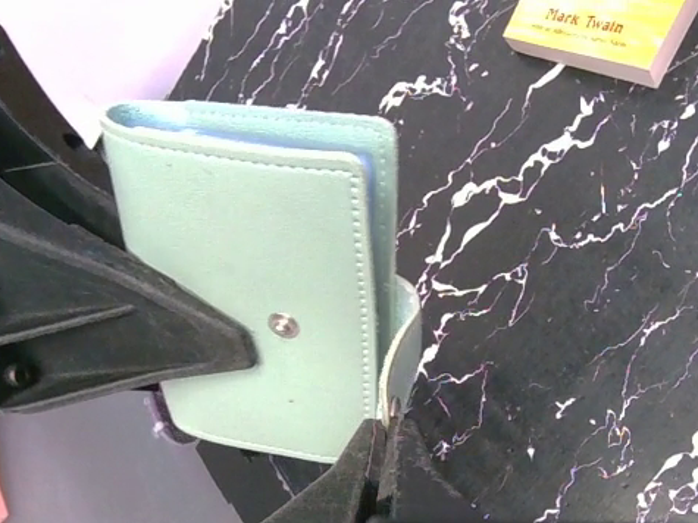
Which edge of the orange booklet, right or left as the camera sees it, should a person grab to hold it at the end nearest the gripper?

left

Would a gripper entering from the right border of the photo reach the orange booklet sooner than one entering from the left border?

yes

